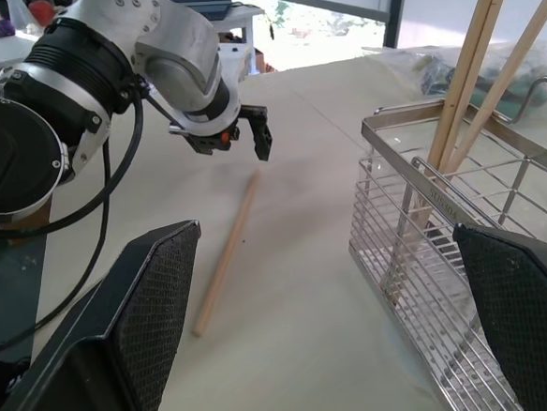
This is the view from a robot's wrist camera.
Depth of the stick @ (228,255) from the viewer? (Unit: cm) Round it. Say it as you would aloud.
Answer:
thirty-five centimetres
The stick @ (228,255) to the surface at (241,345), how far? (Unit: cm) Round it. Say it as you would aloud.
Answer:
nine centimetres
Please report the distance between the lens and the surface at (242,179). (Unit: cm) Round it. Say it as you would aloud.
Answer:
forty-five centimetres
Can you tell how far the surface at (136,361) is from the camera? (Unit: cm) Round it. Say it as you would aloud.
Answer:
six centimetres
Estimate the distance from the camera to the surface at (442,401). (Unit: cm) Round it. Say it as you would aloud.
Answer:
twenty-four centimetres
Is the surface at (113,272) farther from the camera than the surface at (278,332)?
Answer:
no
Give the depth of the surface at (282,83) relative to the camera. (Unit: cm) Round it. Say it as you would aloud.
Answer:
seventy centimetres
What's the distance to the surface at (241,345) from the camera position? (Unit: cm) Round it. Say it as you would aloud.
Answer:
twenty-eight centimetres
